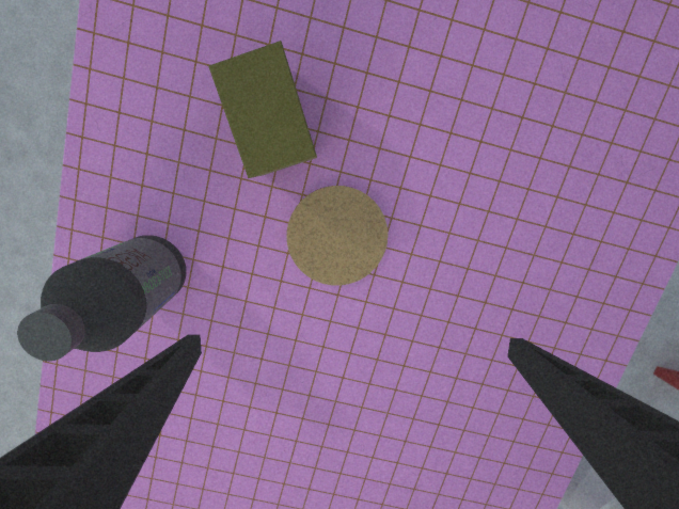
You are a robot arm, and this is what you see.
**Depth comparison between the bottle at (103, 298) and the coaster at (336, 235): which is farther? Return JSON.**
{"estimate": "coaster"}

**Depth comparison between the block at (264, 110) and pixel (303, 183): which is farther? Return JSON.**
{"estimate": "pixel (303, 183)"}

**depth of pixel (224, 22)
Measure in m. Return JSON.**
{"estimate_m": 0.304}

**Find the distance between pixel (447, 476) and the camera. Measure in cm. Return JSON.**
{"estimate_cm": 41.8}

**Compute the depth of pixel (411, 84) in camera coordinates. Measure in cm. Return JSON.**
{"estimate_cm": 32.4}

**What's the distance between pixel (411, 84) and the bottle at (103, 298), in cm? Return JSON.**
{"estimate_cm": 28.4}

